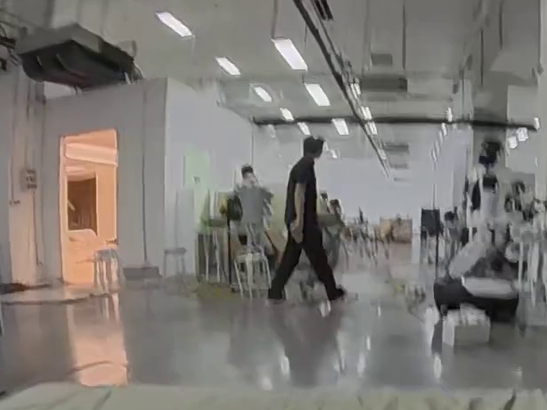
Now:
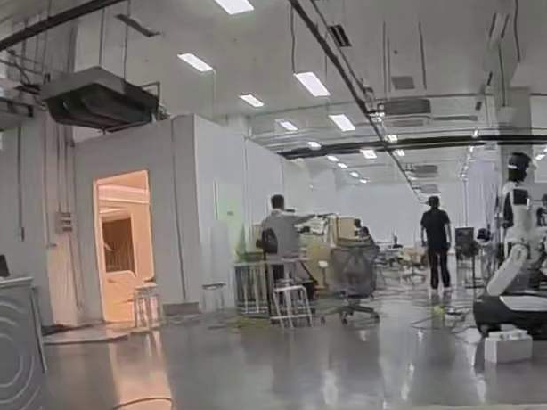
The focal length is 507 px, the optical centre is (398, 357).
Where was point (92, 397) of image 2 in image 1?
[47, 359]
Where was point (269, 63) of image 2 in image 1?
[249, 30]
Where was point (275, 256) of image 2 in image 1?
[239, 224]
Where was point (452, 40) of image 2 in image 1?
[434, 20]
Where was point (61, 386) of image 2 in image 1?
[18, 347]
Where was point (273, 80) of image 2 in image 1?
[252, 47]
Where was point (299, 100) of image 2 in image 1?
[276, 69]
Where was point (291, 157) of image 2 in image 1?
[263, 125]
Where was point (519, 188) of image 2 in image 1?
[489, 173]
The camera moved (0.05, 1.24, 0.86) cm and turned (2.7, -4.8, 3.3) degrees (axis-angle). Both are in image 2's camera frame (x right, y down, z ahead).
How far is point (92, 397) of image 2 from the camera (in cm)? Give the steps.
In image 1: (47, 359)
Lens distortion: too large to triangulate
Depth: about 332.7 cm
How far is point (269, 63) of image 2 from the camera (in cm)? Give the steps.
In image 1: (249, 30)
Lens distortion: too large to triangulate
Depth: about 678.4 cm
